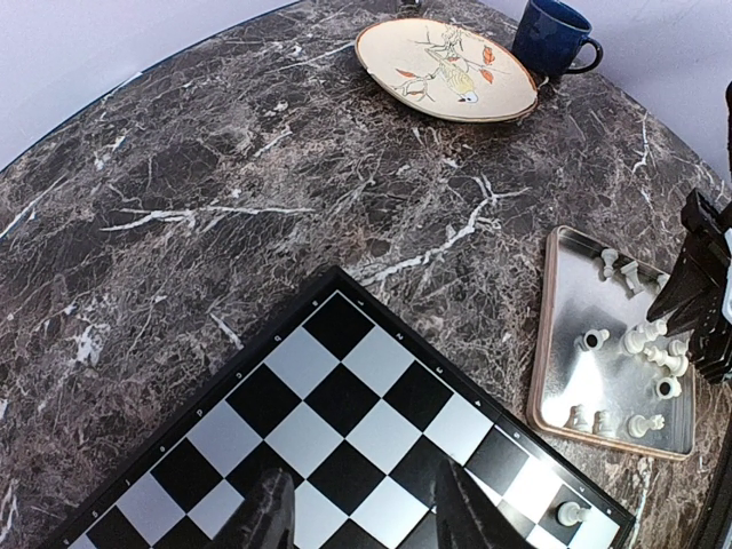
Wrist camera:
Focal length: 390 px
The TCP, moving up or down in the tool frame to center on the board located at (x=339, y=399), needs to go 6.3cm down.
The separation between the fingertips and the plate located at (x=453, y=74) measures 40.7cm.
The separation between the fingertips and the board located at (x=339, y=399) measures 12.3cm.
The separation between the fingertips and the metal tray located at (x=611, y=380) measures 25.1cm.
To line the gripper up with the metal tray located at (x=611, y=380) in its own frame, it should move 19.3cm right and 8.8cm down.
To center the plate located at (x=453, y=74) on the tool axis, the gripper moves 10.0cm right and 13.2cm up.
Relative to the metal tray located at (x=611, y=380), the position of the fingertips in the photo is lower.
